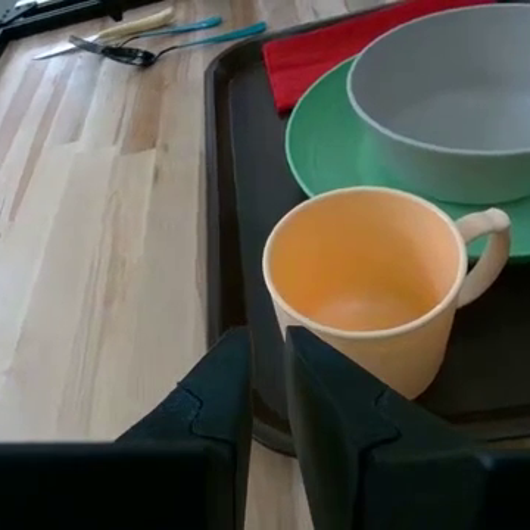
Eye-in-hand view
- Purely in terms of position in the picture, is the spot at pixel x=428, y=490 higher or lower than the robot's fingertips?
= Lower.
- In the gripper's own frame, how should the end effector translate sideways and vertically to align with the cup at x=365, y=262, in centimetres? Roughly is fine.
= right: 6; down: 3
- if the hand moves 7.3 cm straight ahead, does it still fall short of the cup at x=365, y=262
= Yes.
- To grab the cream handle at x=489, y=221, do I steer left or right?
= right
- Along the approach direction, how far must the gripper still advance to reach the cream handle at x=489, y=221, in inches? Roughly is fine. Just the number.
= 4
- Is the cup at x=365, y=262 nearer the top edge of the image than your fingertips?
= Yes.
